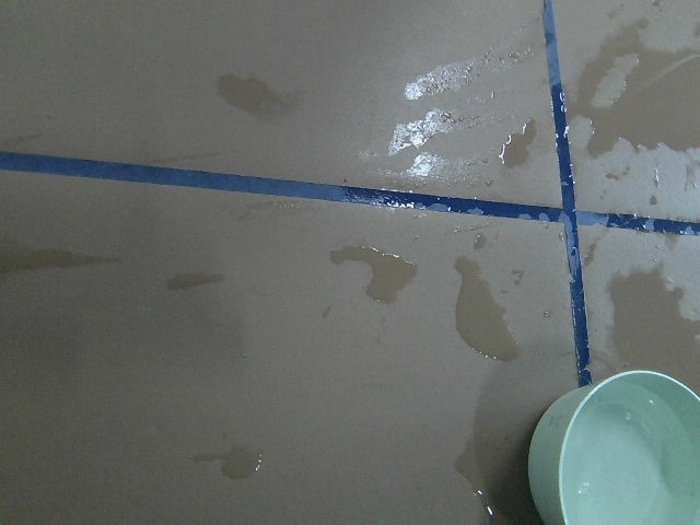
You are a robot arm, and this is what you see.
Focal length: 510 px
Q: Could you figure out which of the spot at <524, 268> and the spot at <185, 228> is farther away?
Options: the spot at <185, 228> | the spot at <524, 268>
A: the spot at <524, 268>
Q: Could you figure out which of the spot at <272, 98> and the spot at <195, 394> is farther away?
Options: the spot at <272, 98> | the spot at <195, 394>
A: the spot at <272, 98>
Q: Work out how far the spot at <199, 113> is from the camera's viewpoint.
Options: 29 centimeters | 15 centimeters | 21 centimeters
A: 29 centimeters
Q: Estimate how far the spot at <464, 464> lies from the spot at <524, 268> in the physical scene.
Options: 13 centimeters | 6 centimeters | 26 centimeters
A: 13 centimeters
Q: Depth reading at the spot at <278, 408>?
Options: 45 centimeters | 27 centimeters | 74 centimeters
A: 27 centimeters
Q: Distance of the spot at <464, 464> from the lens?
Options: 44 centimeters | 29 centimeters
A: 29 centimeters
